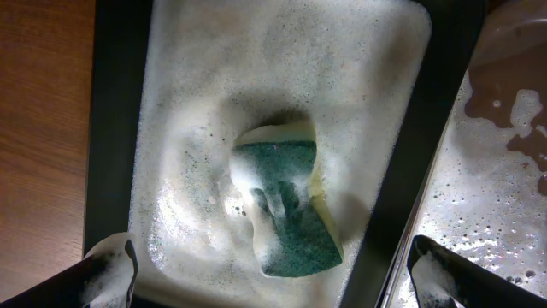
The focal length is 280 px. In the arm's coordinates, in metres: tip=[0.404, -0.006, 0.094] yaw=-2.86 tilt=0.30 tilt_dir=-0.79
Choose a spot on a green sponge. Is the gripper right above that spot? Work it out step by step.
Green sponge: at (291, 217)
Spot straight below the gripper: (290, 191)
Offset right in the image ≈ 0.001 m
Offset up in the image ≈ -0.016 m
Image right, in the arm's axes = (cos(yaw), sin(yaw)) = (cos(-2.86), sin(-2.86)) = (-0.961, -0.278)
Image up, in the arm's axes = (-sin(yaw), cos(yaw)) = (0.278, -0.961)
Move = offset right * image right + offset up * image up = 0.001 * (-0.961, -0.278) + (-0.016) * (0.278, -0.961) = (-0.005, 0.015) m
Target = tip + move = (0.404, -0.006) + (-0.005, 0.015) = (0.399, 0.009) m
Distance to move = sqrt((-0.005)^2 + 0.015^2) = 0.016 m
Lined up (within 0.02 m)? 0.016 < 0.02, so yes
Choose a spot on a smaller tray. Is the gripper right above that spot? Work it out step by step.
Smaller tray: at (115, 128)
Spot straight below the gripper: (290, 191)
Offset right in the image ≈ -0.123 m
Offset up in the image ≈ 0.032 m
Image right, in the arm's axes = (cos(yaw), sin(yaw)) = (cos(-2.86), sin(-2.86)) = (-0.961, -0.278)
Image up, in the arm's axes = (-sin(yaw), cos(yaw)) = (0.278, -0.961)
Move = offset right * image right + offset up * image up = -0.123 * (-0.961, -0.278) + 0.032 * (0.278, -0.961) = (0.127, 0.003) m
Target = tip + move = (0.404, -0.006) + (0.127, 0.003) = (0.531, -0.003) m
Distance to move = sqrt(0.127^2 + 0.003^2) = 0.127 m
Lined up (within 0.02 m)? 0.127 >= 0.02, so no
